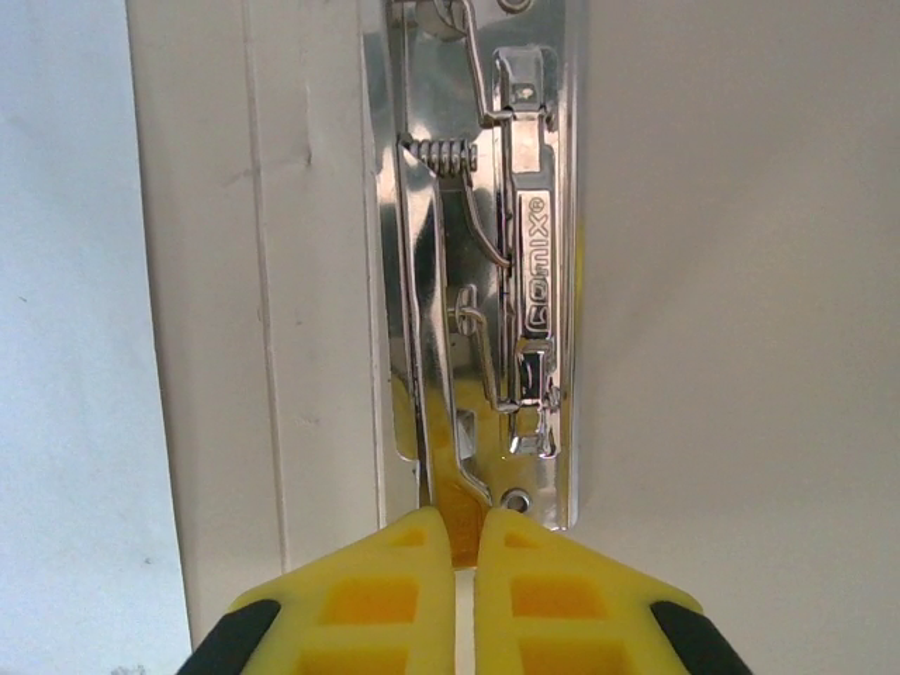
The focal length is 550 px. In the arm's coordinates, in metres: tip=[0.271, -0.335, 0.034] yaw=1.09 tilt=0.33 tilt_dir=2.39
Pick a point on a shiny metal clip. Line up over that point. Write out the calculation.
Shiny metal clip: at (523, 281)
Going straight down, the gripper lands at: (458, 510)
Gap right in the picture ≈ 0.009 m
Gap up in the picture ≈ 0.044 m
Picture right, in the arm's axes = (cos(yaw), sin(yaw)) = (cos(1.09), sin(1.09)) = (0.462, 0.887)
Picture up, in the arm's axes = (-sin(yaw), cos(yaw)) = (-0.887, 0.462)
Move = gap right * picture right + gap up * picture up = 0.009 * (0.462, 0.887) + 0.044 * (-0.887, 0.462) = (-0.035, 0.028) m
Goal = tip + move = (0.271, -0.335) + (-0.035, 0.028) = (0.236, -0.307) m
Length of the move = sqrt((-0.035)^2 + 0.028^2) = 0.045 m
Lined up to begin with (within 0.02 m)? 0.045 >= 0.02, so no
